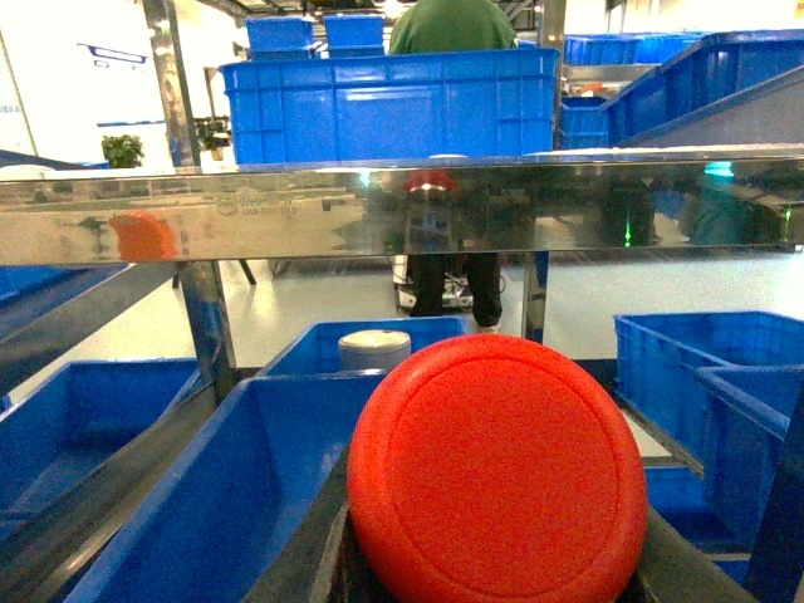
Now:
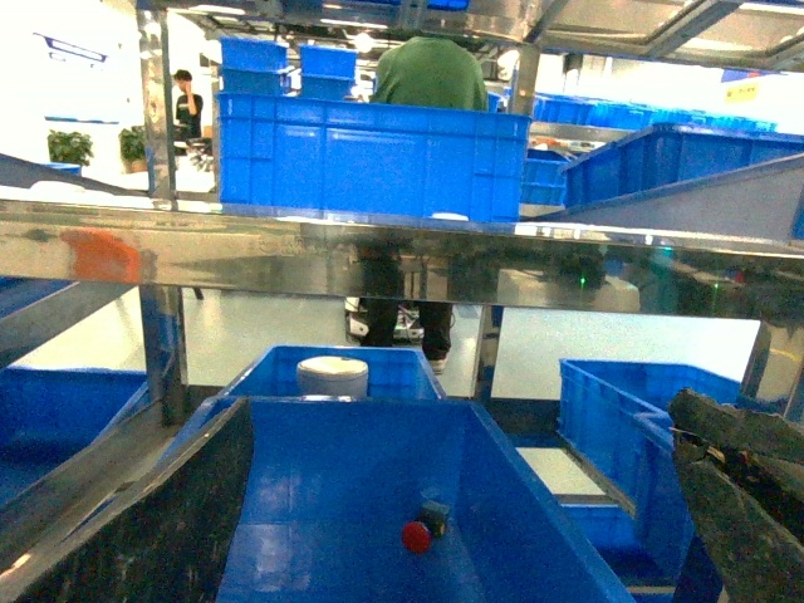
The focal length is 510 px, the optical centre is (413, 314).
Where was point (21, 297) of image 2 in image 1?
[66, 292]
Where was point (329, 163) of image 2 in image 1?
[342, 128]
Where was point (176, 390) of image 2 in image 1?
[226, 373]
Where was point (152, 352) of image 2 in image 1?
[200, 339]
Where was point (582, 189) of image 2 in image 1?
[625, 127]
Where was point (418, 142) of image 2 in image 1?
[435, 93]
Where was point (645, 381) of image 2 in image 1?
[711, 332]
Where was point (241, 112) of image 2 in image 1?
[247, 82]
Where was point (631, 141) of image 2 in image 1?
[677, 62]
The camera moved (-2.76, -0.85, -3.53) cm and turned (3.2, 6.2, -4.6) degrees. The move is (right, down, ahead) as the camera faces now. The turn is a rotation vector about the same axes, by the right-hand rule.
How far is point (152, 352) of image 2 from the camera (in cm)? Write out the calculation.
Match in image 1: (200, 339)
Lens distortion: small
With the camera's turn undone = (200, 339) rotated by (-3.2, -6.2, 4.6) degrees = (128, 349)
Disparity in x = 128 - 152 = -24 px
Pixels from centre = 128 - 413 = -285 px
Depth = (focal length × move right - pixels from centre × move ahead) / disparity = (510 × (-2.76) - (-285) × (-3.53)) / (-24) = (-1407.6 - 1006.05) / (-24) = -2413.65 / (-24) = 100.6 cm
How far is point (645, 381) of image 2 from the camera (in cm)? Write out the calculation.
Match in image 1: (711, 332)
Lens distortion: small
With the camera's turn undone = (711, 332) rotated by (-3.2, -6.2, 4.6) degrees = (639, 379)
Disparity in x = 639 - 645 = -6 px, too small to triangulate
Depth by eye ≈ 117.4 cm
